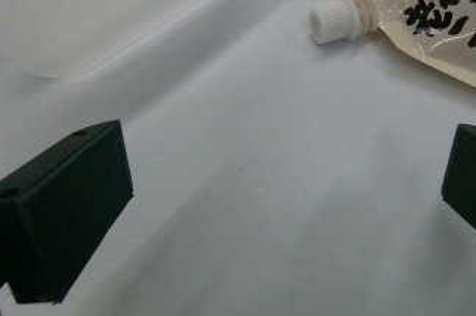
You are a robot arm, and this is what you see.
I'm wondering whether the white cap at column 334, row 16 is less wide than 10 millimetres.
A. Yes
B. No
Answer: B. No
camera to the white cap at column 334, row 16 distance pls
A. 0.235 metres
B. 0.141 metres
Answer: B. 0.141 metres
